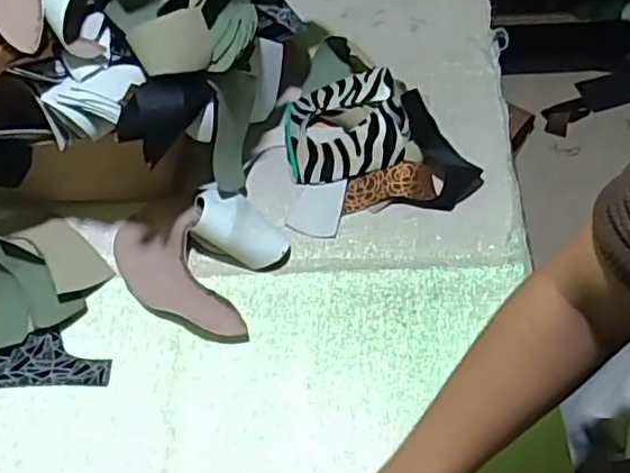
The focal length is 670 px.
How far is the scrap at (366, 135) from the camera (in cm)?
71.8
